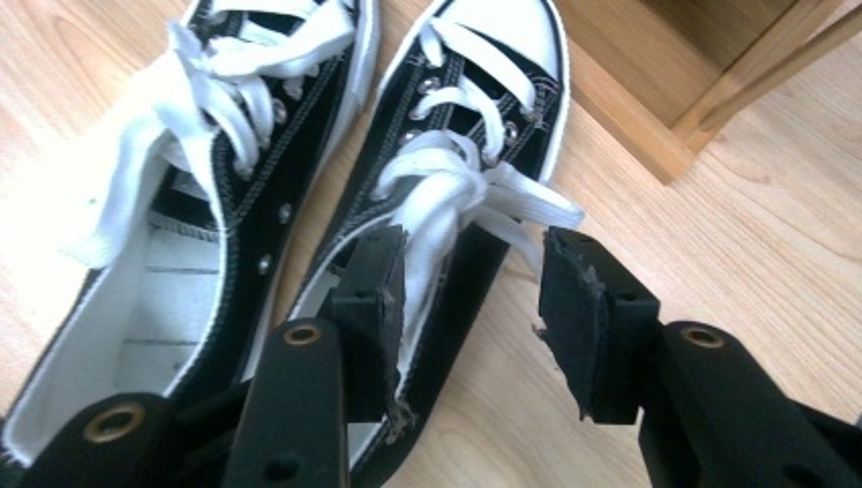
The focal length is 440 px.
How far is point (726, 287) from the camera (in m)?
0.230
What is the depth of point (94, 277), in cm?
15.8
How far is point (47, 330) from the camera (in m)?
0.194
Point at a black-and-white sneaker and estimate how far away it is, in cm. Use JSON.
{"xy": [232, 120], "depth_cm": 13.5}
